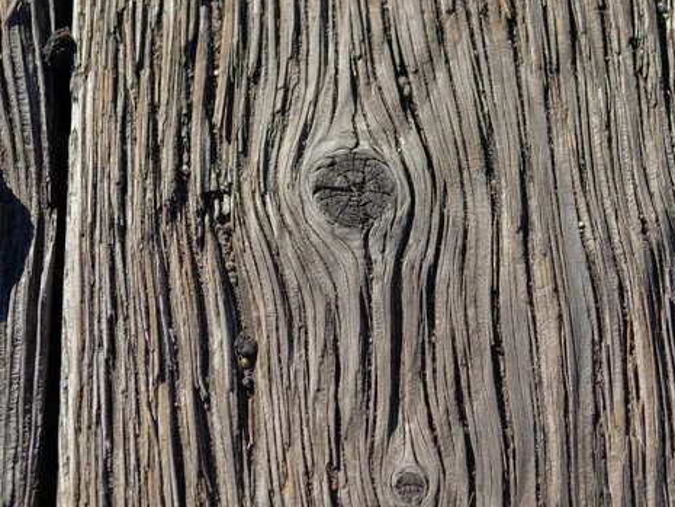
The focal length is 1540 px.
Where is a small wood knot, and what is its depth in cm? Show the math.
Pixel: (353, 189)
Endpoints: (312, 179), (394, 198)
Span in the image = sqrt((394 - 312)^2 + (198 - 179)^2) = 84 px
True span: about 2.3 cm
Distance = focal length * true span / span in the image = 1540 * 2.3 / 84 = 42.2 cm
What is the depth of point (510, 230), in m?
0.423
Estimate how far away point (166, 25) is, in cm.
43.7
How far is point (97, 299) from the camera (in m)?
0.425
